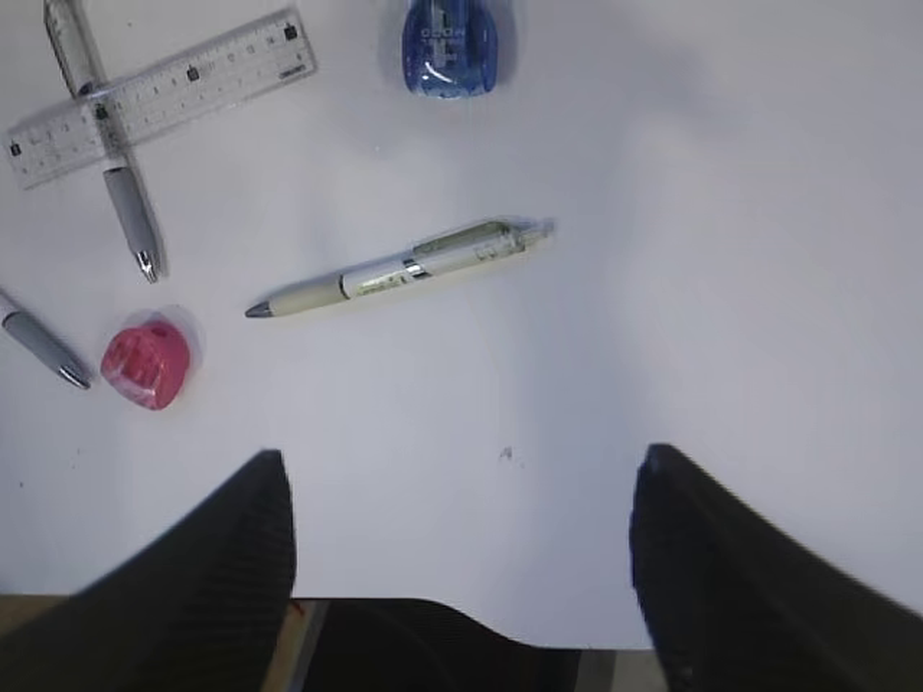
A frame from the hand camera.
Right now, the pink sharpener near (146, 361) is 272 millimetres from the gripper tips.
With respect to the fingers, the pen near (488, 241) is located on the right.
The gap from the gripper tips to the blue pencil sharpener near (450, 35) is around 204 millimetres.
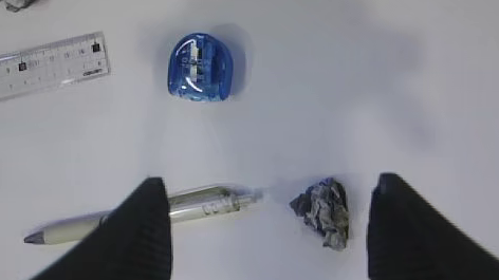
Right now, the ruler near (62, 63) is 259 millimetres from the gripper tips.
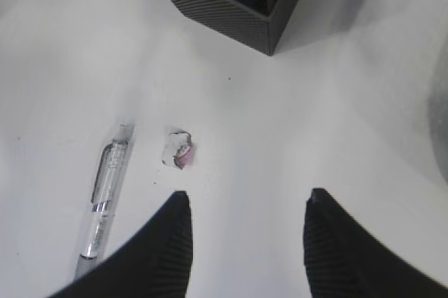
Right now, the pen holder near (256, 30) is 111 millimetres from the gripper tips.
